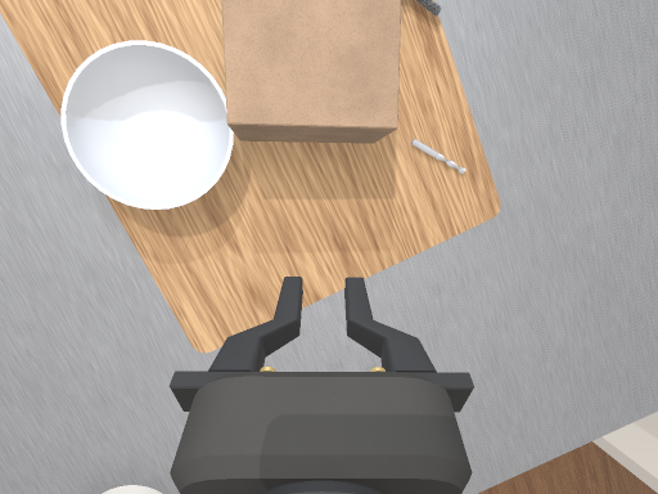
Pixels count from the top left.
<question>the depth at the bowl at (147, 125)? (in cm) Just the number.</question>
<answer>26.1</answer>
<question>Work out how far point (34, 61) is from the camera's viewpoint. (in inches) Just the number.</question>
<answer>9.8</answer>
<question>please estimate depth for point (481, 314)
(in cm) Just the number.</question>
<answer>32.9</answer>
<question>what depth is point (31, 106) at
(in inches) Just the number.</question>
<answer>9.9</answer>
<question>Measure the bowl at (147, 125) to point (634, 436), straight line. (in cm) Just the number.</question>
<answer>153.2</answer>
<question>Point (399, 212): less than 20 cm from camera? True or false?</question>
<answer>False.</answer>
